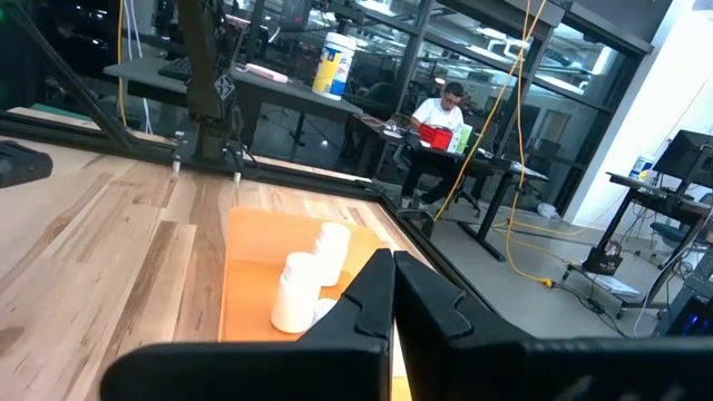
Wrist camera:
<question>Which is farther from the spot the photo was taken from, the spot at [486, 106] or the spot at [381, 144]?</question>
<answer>The spot at [486, 106]</answer>
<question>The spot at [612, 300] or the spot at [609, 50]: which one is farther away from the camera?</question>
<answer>The spot at [609, 50]</answer>
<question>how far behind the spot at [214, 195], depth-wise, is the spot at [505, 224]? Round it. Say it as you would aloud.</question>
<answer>Three hundred fifty-one centimetres</answer>
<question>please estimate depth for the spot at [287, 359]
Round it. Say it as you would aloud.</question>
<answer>Four centimetres</answer>
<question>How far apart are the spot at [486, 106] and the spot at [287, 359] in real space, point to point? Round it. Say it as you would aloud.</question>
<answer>Four hundred six centimetres</answer>
